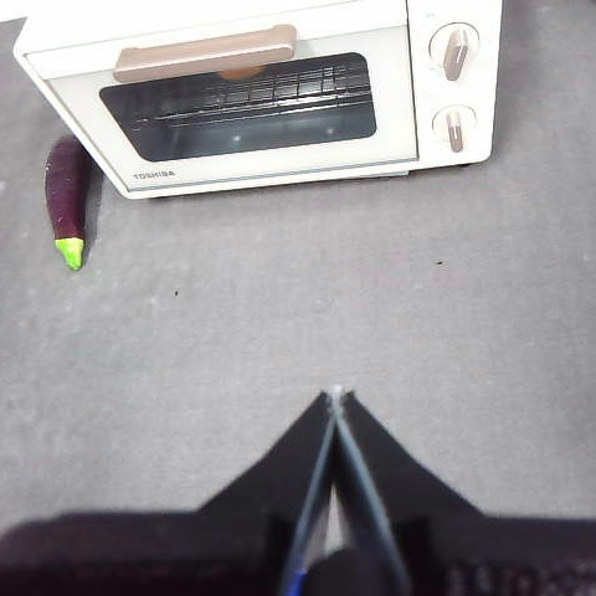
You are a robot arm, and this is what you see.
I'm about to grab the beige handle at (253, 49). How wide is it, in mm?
23 millimetres.
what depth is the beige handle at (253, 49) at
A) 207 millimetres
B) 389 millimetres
B
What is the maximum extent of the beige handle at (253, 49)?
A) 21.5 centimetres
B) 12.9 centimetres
B
